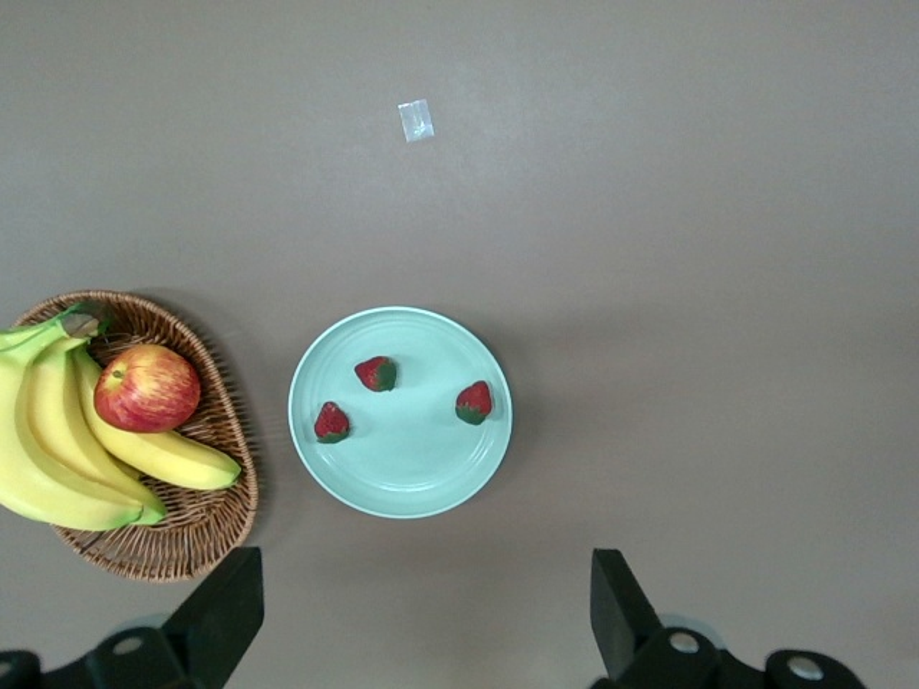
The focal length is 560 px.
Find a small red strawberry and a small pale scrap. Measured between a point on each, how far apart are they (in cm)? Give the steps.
Small red strawberry: at (474, 402), depth ≈ 48.4 cm
Small pale scrap: at (417, 115), depth ≈ 45.9 cm
Difference in the image plane ≈ 24.5 cm
Depth difference = 48.4 − 45.9 = 2.5 cm
Total distance = √(difference in the image plane² + depth difference²) = √(24.5² + 2.5²) = 24.6 cm
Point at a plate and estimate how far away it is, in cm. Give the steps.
Position in the image: (409, 462)
Edge pixels: (289, 412), (511, 412)
Size in the image = 511 − 289 = 222 px
True size ≈ 19.8 cm
Distance from the camera = focal length × true size ÷ size in the image = 560 × 19.8 ÷ 222 = 49.9 cm
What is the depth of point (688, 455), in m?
0.524
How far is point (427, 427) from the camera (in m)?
0.518
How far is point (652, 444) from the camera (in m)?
0.522
